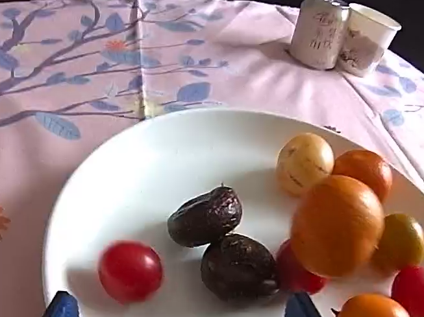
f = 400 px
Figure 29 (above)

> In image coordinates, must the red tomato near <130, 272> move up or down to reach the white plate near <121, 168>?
up
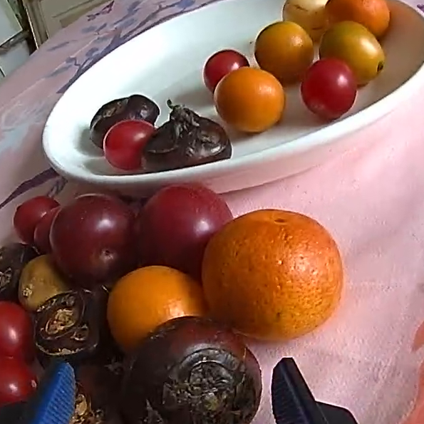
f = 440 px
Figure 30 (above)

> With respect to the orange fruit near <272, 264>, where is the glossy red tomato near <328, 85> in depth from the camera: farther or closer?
farther
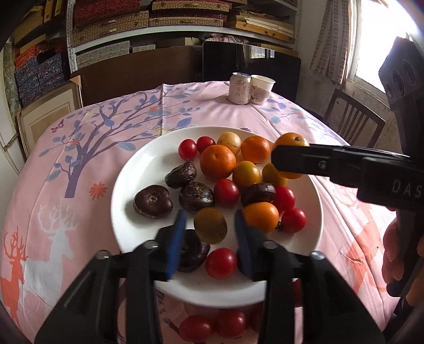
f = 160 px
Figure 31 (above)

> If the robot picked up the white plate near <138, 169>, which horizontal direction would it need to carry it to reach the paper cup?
right
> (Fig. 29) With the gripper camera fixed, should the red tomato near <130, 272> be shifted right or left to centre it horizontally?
right
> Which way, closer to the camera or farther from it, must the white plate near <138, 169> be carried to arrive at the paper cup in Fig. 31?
farther
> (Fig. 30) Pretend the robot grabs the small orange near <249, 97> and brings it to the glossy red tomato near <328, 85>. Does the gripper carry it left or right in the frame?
right
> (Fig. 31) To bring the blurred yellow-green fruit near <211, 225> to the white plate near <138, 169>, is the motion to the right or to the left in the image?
left
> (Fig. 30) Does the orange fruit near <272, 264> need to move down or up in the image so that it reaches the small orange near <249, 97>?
up
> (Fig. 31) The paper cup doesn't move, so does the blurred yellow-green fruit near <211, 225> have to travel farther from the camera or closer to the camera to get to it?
farther
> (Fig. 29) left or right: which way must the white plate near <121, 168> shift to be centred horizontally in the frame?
right
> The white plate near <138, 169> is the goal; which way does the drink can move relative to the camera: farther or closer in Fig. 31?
closer
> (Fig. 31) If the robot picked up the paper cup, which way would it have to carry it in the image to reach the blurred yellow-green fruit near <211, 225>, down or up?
down
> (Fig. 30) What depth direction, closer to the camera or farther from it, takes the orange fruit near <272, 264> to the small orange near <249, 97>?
farther
